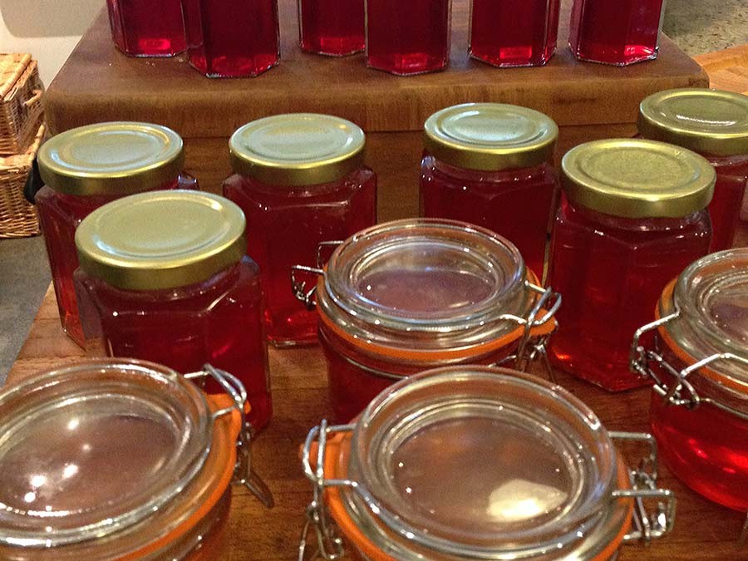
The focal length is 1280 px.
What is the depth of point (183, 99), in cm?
61.3
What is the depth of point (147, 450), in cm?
39.3
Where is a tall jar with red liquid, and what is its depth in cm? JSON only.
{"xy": [621, 246], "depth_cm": 48.9}
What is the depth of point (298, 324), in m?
0.553
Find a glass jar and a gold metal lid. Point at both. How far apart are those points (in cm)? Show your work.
Glass jar: pixel (424, 306), depth ≈ 45.8 cm
Gold metal lid: pixel (160, 238), depth ≈ 45.1 cm
Gap across the image ≈ 9.6 cm
Depth gap = 45.8 - 45.1 = 0.7 cm
Distance = √(gap across the image² + depth gap²) = √(9.6² + 0.7²) = 9.6 cm
